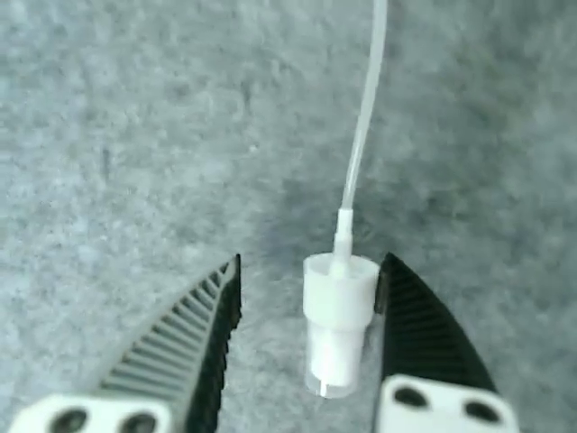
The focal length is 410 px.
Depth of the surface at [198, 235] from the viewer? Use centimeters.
16.0 centimeters
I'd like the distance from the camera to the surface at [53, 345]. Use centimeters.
17.6 centimeters
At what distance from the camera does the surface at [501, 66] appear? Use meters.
0.138 meters
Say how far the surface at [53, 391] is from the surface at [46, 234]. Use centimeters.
7.2 centimeters
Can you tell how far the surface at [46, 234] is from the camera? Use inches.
6.5 inches
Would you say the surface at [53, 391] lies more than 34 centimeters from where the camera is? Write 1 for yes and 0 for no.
0
